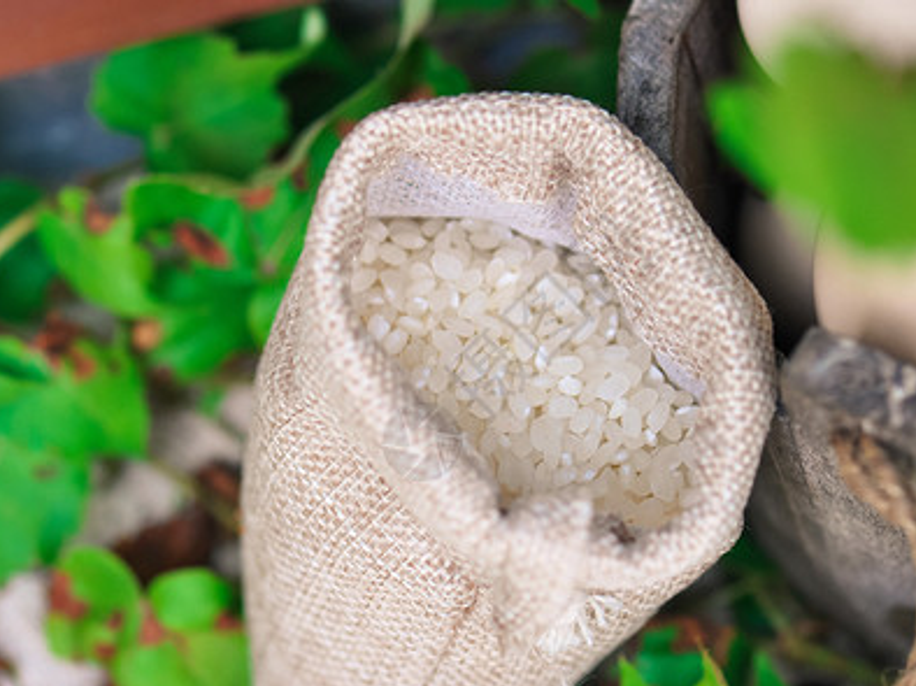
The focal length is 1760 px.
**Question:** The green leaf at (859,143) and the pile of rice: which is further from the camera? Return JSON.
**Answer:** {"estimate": "pile of rice"}

